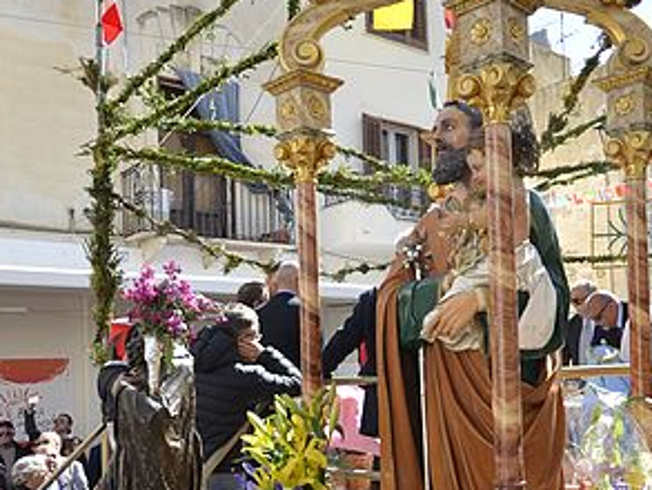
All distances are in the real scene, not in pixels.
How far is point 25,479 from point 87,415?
666 centimetres

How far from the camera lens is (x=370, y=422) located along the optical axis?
19.9 ft

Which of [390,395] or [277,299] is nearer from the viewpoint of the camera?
[390,395]

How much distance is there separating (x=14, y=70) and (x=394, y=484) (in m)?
11.4

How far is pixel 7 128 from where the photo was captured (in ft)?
42.3

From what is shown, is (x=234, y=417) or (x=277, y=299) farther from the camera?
(x=277, y=299)

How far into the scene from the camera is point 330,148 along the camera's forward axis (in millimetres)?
3945

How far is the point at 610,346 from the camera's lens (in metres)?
7.15

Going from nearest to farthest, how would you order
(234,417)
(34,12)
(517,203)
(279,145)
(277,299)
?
1. (517,203)
2. (279,145)
3. (234,417)
4. (277,299)
5. (34,12)

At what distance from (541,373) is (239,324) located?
7.90ft

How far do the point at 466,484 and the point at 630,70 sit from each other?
189cm

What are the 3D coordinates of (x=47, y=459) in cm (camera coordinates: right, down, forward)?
(-237, 184, 731)

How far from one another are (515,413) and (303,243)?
133 centimetres

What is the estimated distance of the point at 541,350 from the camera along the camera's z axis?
3.17 metres

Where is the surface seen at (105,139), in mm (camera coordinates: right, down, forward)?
(-1975, -915, 8034)

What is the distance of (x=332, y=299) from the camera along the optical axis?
15.1 metres

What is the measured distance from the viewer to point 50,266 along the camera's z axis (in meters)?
12.6

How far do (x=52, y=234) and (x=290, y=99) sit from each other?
997 cm

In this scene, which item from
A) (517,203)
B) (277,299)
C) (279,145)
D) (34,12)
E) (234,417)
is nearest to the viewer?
(517,203)

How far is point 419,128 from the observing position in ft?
57.0

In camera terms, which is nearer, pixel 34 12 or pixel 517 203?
pixel 517 203

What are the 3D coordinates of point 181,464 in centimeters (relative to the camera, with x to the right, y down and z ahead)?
(-66, 101, 392)

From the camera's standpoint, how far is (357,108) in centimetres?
1655
